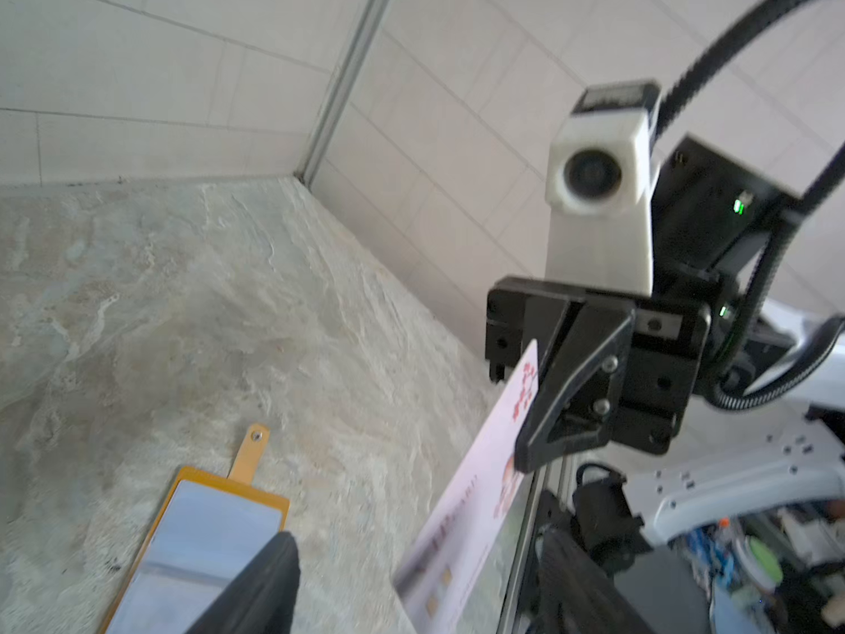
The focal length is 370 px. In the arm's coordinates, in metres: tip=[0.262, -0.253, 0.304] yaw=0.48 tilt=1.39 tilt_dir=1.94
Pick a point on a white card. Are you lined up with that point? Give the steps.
White card: at (435, 578)
Going straight down, the gripper lands at: (414, 552)
Offset right in the image ≈ 0.013 m
Offset up in the image ≈ 0.000 m
Image right, in the arm's axes = (cos(yaw), sin(yaw)) = (cos(0.48), sin(0.48)) = (0.887, 0.462)
Image up, in the arm's axes = (-sin(yaw), cos(yaw)) = (-0.462, 0.887)
Move = offset right × image right + offset up × image up = 0.013 × (0.887, 0.462) + 0.000 × (-0.462, 0.887) = (0.012, 0.006) m
Goal = tip + move = (0.262, -0.253) + (0.012, 0.006) = (0.274, -0.247) m
Length of the move = √(0.012² + 0.006²) = 0.013 m
Lined up (within 0.02 m)? 0.013 < 0.02, so yes
